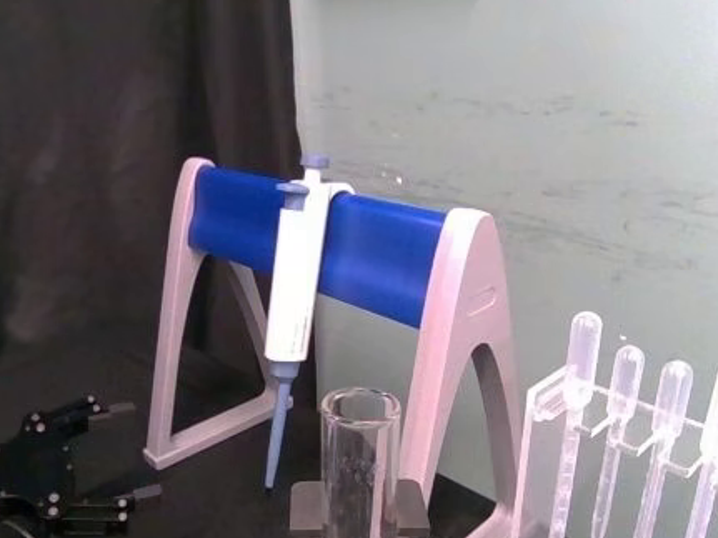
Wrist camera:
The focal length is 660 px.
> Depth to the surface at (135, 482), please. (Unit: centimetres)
Around 57.2 centimetres.
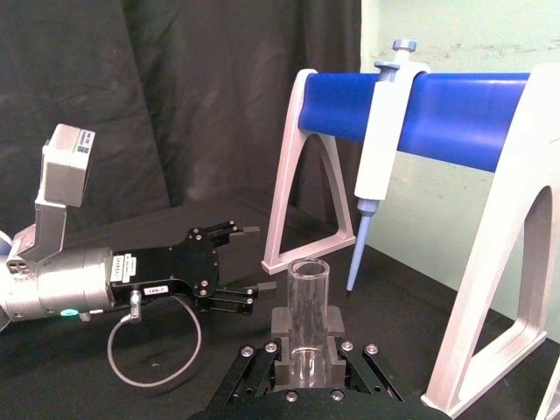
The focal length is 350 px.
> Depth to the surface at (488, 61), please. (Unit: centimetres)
Around 60.9 centimetres.
